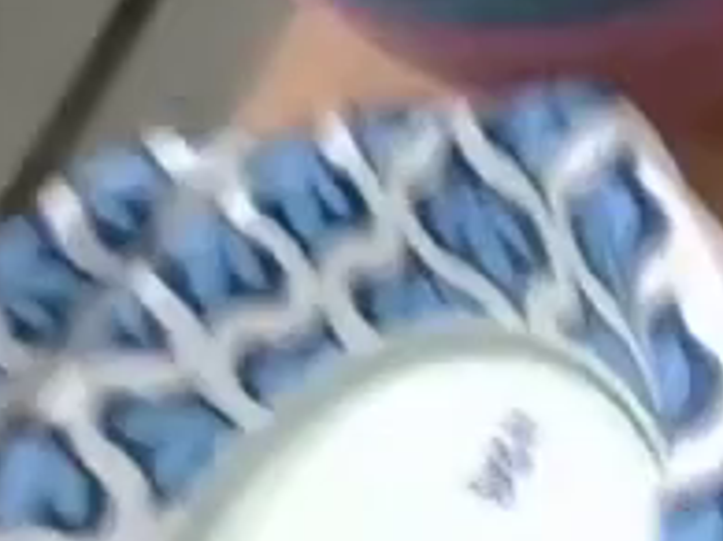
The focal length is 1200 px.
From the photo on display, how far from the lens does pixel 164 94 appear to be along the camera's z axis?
5.391 feet

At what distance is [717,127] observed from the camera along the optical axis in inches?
10.24

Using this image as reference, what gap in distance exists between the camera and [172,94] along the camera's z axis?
1.639m

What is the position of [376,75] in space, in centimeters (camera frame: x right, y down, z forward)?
(0.5, -4.7, 30.4)

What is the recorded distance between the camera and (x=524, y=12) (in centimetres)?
18.9

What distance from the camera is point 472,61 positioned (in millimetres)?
204

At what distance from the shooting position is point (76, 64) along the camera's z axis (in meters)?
1.744

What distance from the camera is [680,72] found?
20.5cm

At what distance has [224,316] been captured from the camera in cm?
21.3

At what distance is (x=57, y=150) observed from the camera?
1.693 metres
